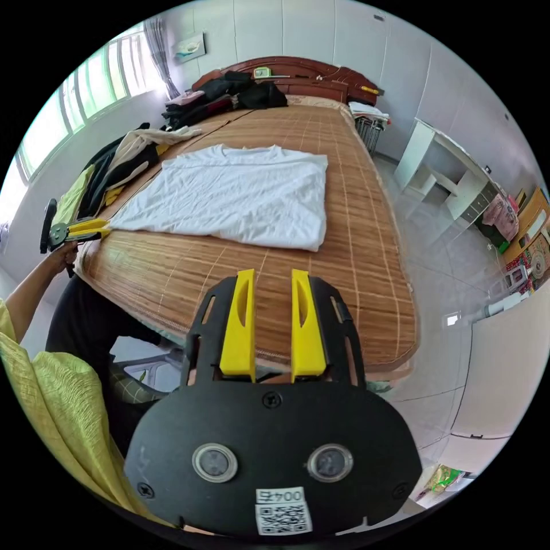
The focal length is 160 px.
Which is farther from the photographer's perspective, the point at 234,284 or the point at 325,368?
the point at 234,284

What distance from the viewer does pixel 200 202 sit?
29.4 cm

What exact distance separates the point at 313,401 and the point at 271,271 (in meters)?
0.17

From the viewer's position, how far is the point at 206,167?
14.62 inches

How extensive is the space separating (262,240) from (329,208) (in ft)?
0.53

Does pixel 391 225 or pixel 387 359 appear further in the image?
pixel 391 225

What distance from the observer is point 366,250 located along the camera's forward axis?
238 millimetres

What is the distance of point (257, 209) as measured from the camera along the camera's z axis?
26.9 cm

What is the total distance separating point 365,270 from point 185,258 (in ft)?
0.89

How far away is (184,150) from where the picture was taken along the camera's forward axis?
1.543 ft

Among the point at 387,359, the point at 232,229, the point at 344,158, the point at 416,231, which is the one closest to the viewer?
the point at 387,359

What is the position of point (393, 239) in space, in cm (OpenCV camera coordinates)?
(22.3, -7.7, 25.1)

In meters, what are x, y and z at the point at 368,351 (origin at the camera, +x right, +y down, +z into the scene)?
(0.110, 0.085, 0.160)

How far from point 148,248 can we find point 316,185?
1.172 feet

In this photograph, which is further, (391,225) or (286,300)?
(391,225)

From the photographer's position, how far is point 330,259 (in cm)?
22.7

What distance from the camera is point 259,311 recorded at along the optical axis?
0.18 m

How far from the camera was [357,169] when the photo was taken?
0.36 metres

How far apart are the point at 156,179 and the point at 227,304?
0.55m

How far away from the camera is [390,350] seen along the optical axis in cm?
15.8

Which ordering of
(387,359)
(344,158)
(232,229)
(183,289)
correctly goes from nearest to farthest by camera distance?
(387,359) < (183,289) < (232,229) < (344,158)

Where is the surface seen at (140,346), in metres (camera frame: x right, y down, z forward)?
(-0.615, 0.302, 0.527)

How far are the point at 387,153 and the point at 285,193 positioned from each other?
7.218 feet
